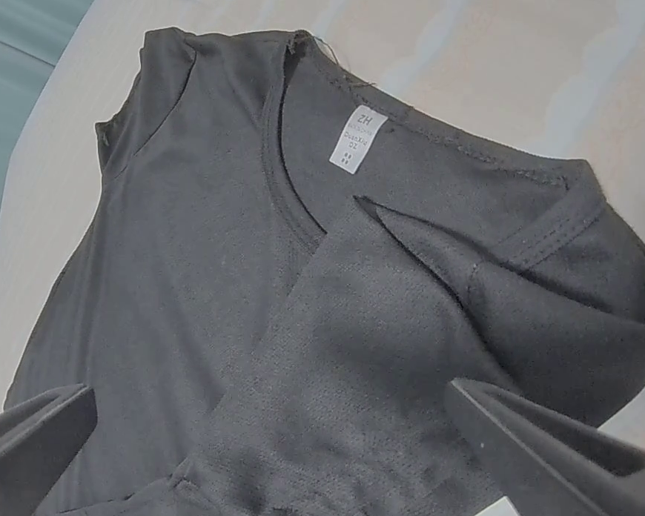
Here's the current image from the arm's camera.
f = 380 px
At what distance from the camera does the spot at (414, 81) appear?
Approximately 7 inches

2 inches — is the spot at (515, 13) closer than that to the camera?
No

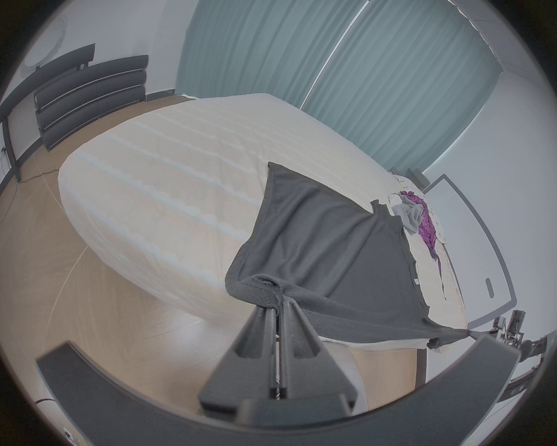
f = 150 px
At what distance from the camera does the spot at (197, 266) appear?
Approximately 7 inches

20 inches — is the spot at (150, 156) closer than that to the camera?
Yes

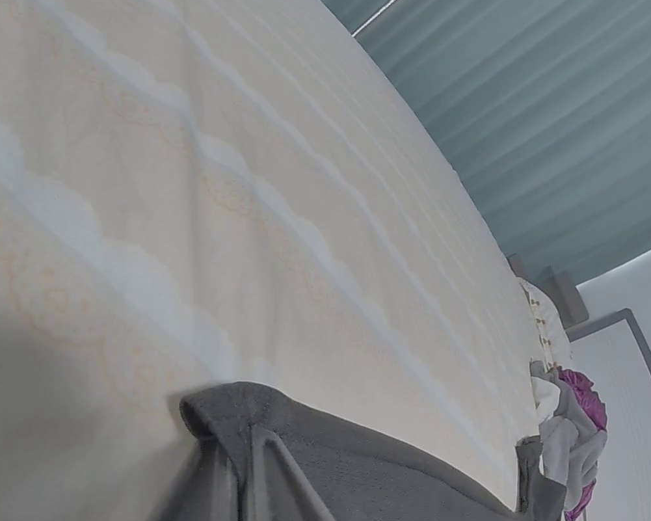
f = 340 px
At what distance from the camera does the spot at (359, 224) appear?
Approximately 9 inches

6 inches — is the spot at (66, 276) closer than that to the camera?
Yes

